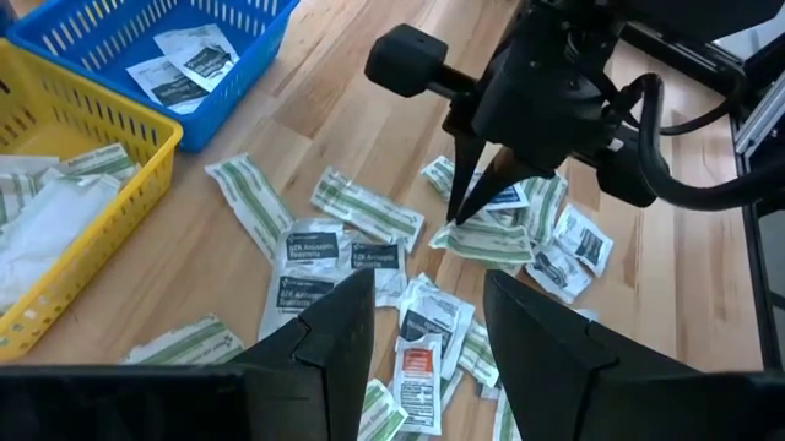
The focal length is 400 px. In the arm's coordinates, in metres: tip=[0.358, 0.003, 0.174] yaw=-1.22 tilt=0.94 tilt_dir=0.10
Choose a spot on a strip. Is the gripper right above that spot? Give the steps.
Strip: pixel (350, 202)
Going straight down, the gripper lands at: (328, 389)
Offset right in the image ≈ 0.004 m
Offset up in the image ≈ 0.131 m
Image right, in the arm's axes = (cos(yaw), sin(yaw)) = (cos(-1.22), sin(-1.22)) = (0.344, -0.939)
Image up, in the arm's axes = (-sin(yaw), cos(yaw)) = (0.939, 0.344)
Move = offset right × image right + offset up × image up = 0.004 × (0.344, -0.939) + 0.131 × (0.939, 0.344) = (0.124, 0.041) m
Target = tip + move = (0.358, 0.003) + (0.124, 0.041) = (0.482, 0.044) m
Distance to move = √(0.124² + 0.041²) = 0.131 m
Lined up (within 0.02 m)? 0.131 ≥ 0.02, so no
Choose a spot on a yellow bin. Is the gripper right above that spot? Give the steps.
Yellow bin: pixel (64, 116)
Going straight down, the gripper lands at: (328, 389)
Offset right in the image ≈ -0.188 m
Offset up in the image ≈ 0.152 m
Image right, in the arm's axes = (cos(yaw), sin(yaw)) = (cos(-1.22), sin(-1.22)) = (0.344, -0.939)
Image up, in the arm's axes = (-sin(yaw), cos(yaw)) = (0.939, 0.344)
Move = offset right × image right + offset up × image up = -0.188 × (0.344, -0.939) + 0.152 × (0.939, 0.344) = (0.078, 0.229) m
Target = tip + move = (0.358, 0.003) + (0.078, 0.229) = (0.436, 0.232) m
Distance to move = √(0.078² + 0.229²) = 0.242 m
Lined up (within 0.02 m)? 0.242 ≥ 0.02, so no
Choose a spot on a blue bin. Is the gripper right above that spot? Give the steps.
Blue bin: pixel (91, 34)
Going straight down, the gripper lands at: (328, 389)
Offset right in the image ≈ -0.187 m
Offset up in the image ≈ 0.208 m
Image right, in the arm's axes = (cos(yaw), sin(yaw)) = (cos(-1.22), sin(-1.22)) = (0.344, -0.939)
Image up, in the arm's axes = (-sin(yaw), cos(yaw)) = (0.939, 0.344)
Move = offset right × image right + offset up × image up = -0.187 × (0.344, -0.939) + 0.208 × (0.939, 0.344) = (0.131, 0.247) m
Target = tip + move = (0.358, 0.003) + (0.131, 0.247) = (0.489, 0.250) m
Distance to move = √(0.131² + 0.247²) = 0.280 m
Lined up (within 0.02 m)? 0.280 ≥ 0.02, so no
